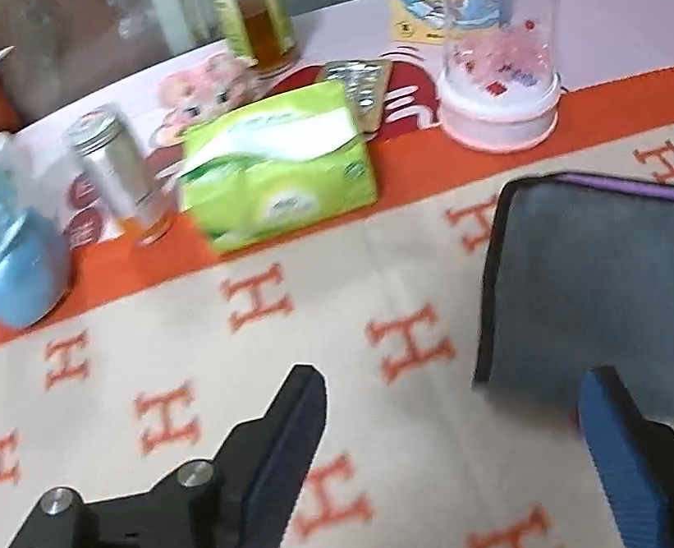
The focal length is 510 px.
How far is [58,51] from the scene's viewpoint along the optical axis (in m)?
0.593

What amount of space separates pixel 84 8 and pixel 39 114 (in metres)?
0.178

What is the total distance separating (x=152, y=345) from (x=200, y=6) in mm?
494

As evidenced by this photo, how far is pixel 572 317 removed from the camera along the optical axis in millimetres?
285

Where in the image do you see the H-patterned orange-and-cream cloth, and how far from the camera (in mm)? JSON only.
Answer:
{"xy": [121, 431], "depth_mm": 325}

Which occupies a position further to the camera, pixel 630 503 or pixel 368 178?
pixel 368 178

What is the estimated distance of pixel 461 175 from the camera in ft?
1.274

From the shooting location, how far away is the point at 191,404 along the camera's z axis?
1.072 ft

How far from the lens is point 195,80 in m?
0.419

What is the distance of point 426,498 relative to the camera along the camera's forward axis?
26.4 cm

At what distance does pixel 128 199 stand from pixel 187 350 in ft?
0.430

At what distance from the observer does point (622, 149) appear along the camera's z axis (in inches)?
14.62

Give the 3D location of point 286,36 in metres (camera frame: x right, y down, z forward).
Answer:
(-0.063, -0.246, 0.492)

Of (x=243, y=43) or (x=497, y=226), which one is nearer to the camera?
(x=497, y=226)

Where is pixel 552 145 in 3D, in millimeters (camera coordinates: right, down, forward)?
(179, -110, 390)

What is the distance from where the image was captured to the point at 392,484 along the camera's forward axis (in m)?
0.273

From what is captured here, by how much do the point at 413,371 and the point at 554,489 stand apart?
11.2cm
